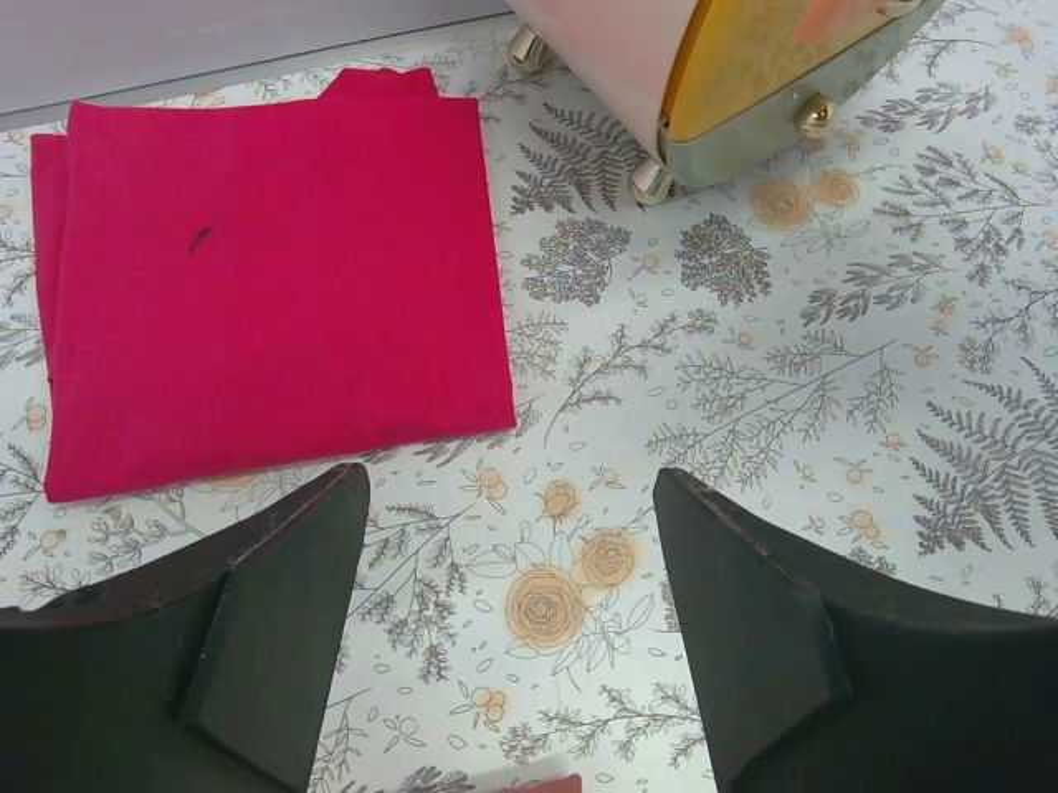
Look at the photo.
the red cloth at (276,280) width (real) (cm) = 25.4
the red cloth at (276,280) distance to camera (cm) = 35.2
